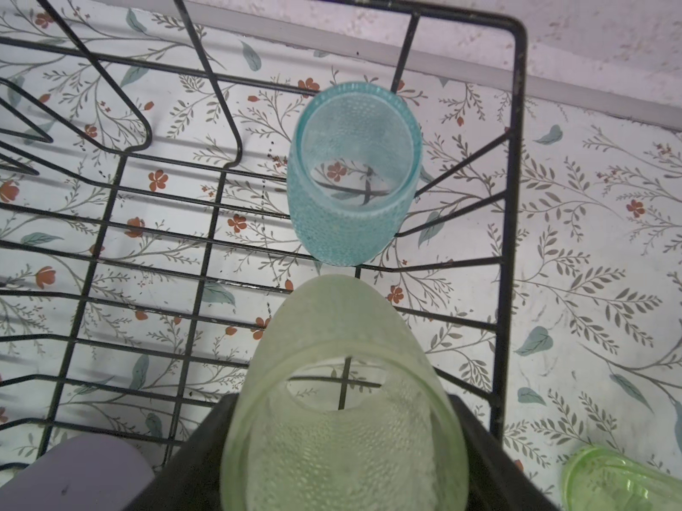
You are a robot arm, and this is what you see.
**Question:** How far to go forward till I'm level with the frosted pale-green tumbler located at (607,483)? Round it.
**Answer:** 2 inches from the fingertips.

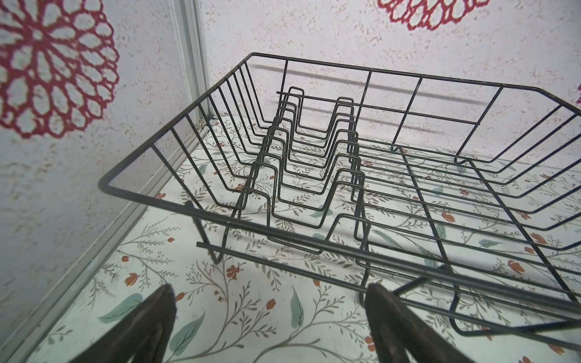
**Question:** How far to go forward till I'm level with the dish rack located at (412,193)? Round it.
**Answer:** 8 inches from the fingertips.

